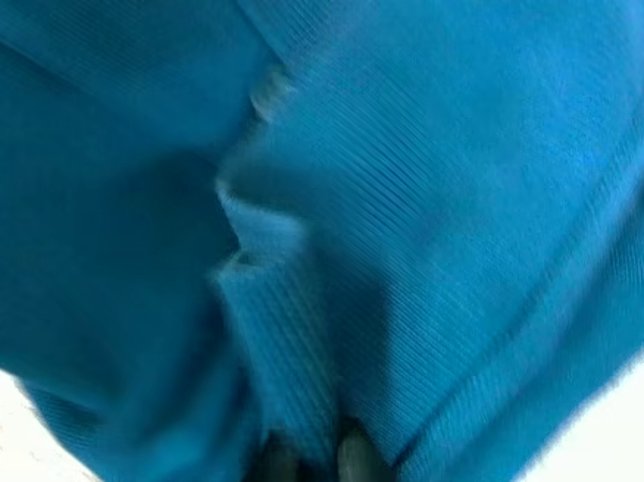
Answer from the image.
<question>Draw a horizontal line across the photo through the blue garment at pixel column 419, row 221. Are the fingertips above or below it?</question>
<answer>below</answer>
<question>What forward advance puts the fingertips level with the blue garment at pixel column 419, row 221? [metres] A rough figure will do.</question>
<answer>0.07 metres</answer>
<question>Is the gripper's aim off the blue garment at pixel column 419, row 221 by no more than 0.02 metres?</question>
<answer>no</answer>
